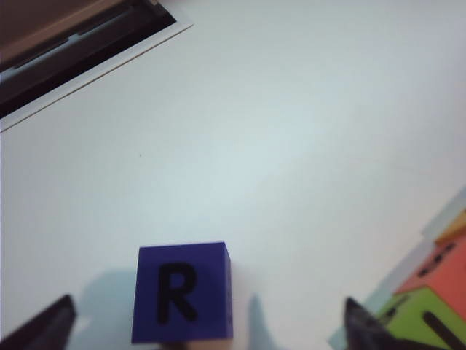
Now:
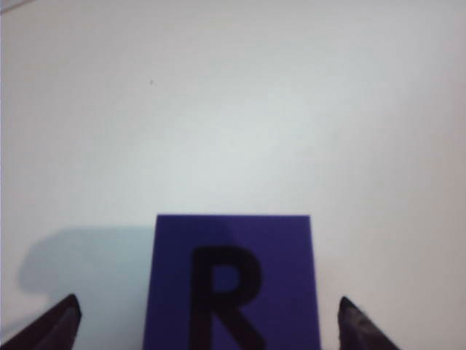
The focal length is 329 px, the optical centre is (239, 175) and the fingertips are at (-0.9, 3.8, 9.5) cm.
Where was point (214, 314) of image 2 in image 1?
[170, 301]
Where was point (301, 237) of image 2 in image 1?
[218, 253]
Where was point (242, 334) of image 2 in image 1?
[186, 308]
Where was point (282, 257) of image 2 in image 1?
[208, 266]
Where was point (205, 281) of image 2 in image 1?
[167, 281]
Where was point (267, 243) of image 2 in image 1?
[200, 259]
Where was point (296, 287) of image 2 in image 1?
[216, 282]
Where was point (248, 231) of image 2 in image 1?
[189, 253]
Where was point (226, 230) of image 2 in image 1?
[177, 253]
